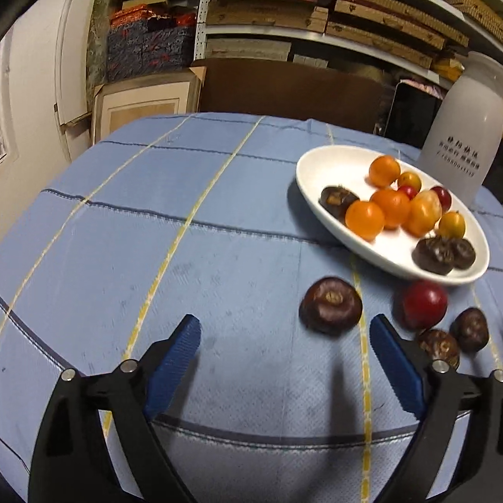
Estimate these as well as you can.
Query: To pick up the dark chestnut located at (330, 304), how wide is it across in inches?
Result: The dark chestnut located at (330, 304): about 1.6 inches.
